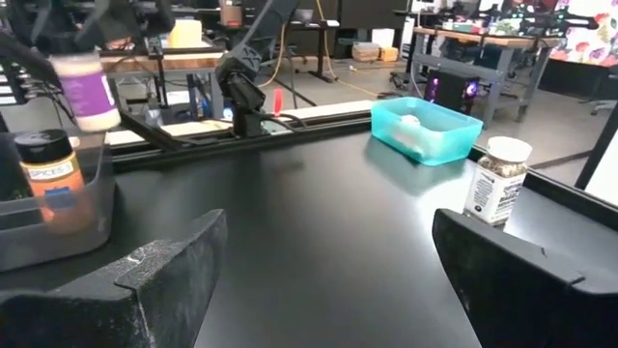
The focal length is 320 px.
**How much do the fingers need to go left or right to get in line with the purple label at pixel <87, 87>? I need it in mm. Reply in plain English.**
In the left-right direction, the purple label at pixel <87, 87> is displaced from the claw by 260 mm to the left.

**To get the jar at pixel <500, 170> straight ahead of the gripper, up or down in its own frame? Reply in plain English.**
To aim directly at the jar at pixel <500, 170>, the end effector must shift, in its own frame, down.

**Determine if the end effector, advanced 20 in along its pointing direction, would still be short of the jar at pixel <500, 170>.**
no

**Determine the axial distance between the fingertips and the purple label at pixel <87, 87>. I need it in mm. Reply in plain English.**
To be level with the purple label at pixel <87, 87>, the gripper must still advance 267 mm.

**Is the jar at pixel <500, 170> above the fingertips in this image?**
Yes.

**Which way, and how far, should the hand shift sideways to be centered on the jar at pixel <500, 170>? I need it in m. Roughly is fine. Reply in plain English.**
To be in line with the jar at pixel <500, 170>, the fingertips should slide 0.21 m to the right.

